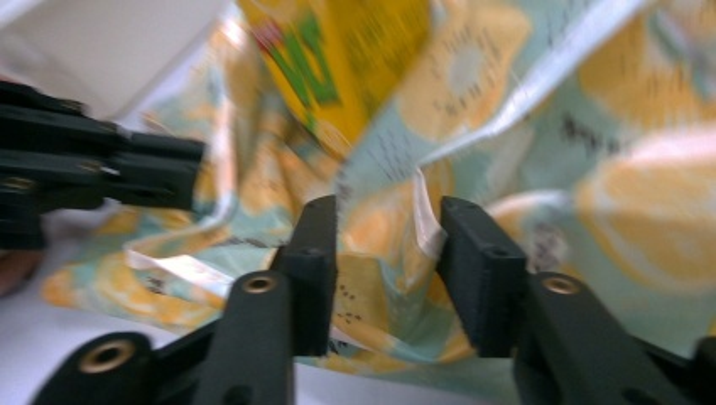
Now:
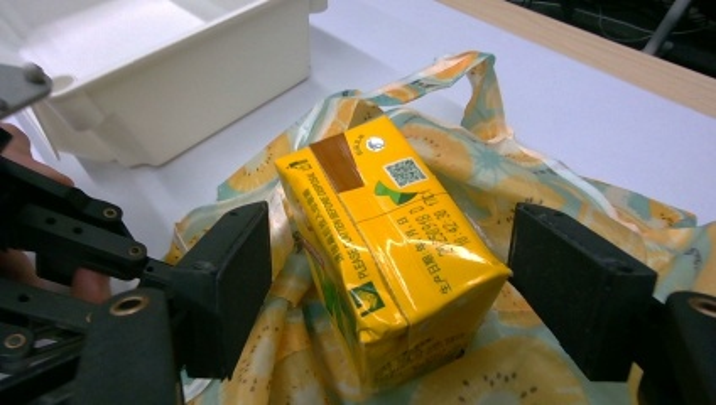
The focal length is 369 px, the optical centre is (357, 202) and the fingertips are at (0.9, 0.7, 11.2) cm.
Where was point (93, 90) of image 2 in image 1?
[23, 28]
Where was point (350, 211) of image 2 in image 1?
out of view
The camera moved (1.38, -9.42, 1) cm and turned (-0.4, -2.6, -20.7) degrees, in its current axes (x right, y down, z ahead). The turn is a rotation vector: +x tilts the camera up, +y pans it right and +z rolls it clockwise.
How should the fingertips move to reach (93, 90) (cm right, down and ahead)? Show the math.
Same point in image 1: (23, 28)
Lens distortion: small
Without the rotation = (23, 28) rotated by (0.4, 2.6, 20.7) degrees = (130, -70)
Parallax in y = -70 - 90 = -160 px
Pixels from centre = -70 - 202 = -272 px
Depth = (focal length · move down - pixels from centre · move ahead) / parallax = (369 · (-9.42) - (-272) · 1) / (-160) = (-3475.98 - (-272)) / (-160) = -3203.98 / (-160) = 20.0 cm
Right of the camera ≈ -14.5 cm
Down from the camera ≈ -6.2 cm
From the fingertips = (right, down, depth) - fingertips = (-14.5, -6.2, 20.0) - (0.9, 0.7, 11.2) = (-15.4, -6.9, 8.8) cm
Would the fingertips close on that exact spot? no
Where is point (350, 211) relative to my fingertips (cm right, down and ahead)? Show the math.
Same point in image 1: out of view, so can't triangulate
Depth ≈ 10.2 cm
Right of the camera = (x - centre x) · depth / focal length = (350 - 357) · 10.2 / 369 = -0.2 cm
Down from the camera = (y - centre y) · depth / focal length = (211 - 202) · 10.2 / 369 = 0.2 cm
From the fingertips = (right, down, depth) - fingertips = (-0.2, 0.2, 10.2) - (0.9, 0.7, 11.2) = (-1.1, -0.5, -1.0) cm
Would the fingertips close on that exact spot? yes
